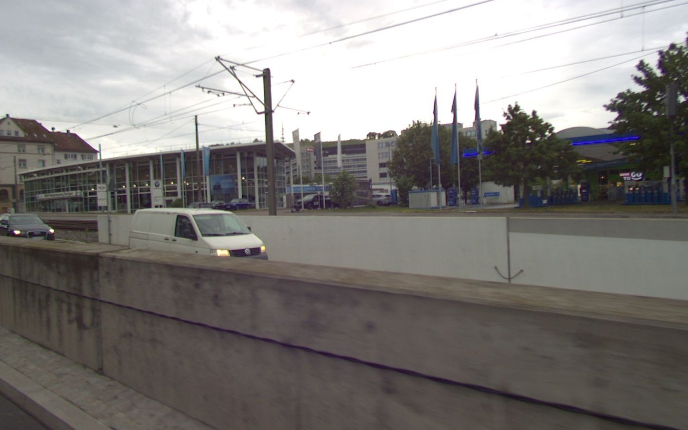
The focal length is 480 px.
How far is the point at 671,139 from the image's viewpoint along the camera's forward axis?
29.4 meters

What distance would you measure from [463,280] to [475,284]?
0.30 meters

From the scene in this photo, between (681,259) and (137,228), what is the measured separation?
13155mm

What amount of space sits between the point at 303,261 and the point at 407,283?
3718 mm

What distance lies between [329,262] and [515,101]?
2747cm

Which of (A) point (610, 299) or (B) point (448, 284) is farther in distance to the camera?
(B) point (448, 284)

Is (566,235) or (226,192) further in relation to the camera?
(226,192)

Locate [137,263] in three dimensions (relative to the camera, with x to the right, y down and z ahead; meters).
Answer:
(-6.10, 1.38, 13.86)

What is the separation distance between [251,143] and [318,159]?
722 inches

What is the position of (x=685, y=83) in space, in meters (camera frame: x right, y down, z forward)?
(19.61, -7.42, 29.01)

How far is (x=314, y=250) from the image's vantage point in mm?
14760

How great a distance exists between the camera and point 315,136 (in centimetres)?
5109

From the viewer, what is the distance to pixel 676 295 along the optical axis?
30.8ft

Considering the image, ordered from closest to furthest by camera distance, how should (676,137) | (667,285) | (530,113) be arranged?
(667,285)
(676,137)
(530,113)

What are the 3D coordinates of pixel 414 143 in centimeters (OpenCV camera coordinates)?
(942, -943, 6559)

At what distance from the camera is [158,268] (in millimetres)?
13228

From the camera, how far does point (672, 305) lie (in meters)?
9.44

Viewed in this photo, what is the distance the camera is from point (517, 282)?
1109cm

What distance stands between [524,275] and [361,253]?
4.39m

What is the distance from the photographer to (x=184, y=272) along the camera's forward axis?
495 inches

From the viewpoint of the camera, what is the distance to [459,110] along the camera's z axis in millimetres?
39393

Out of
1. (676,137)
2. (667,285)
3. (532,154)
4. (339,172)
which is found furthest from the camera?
(339,172)

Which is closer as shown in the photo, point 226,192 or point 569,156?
point 569,156
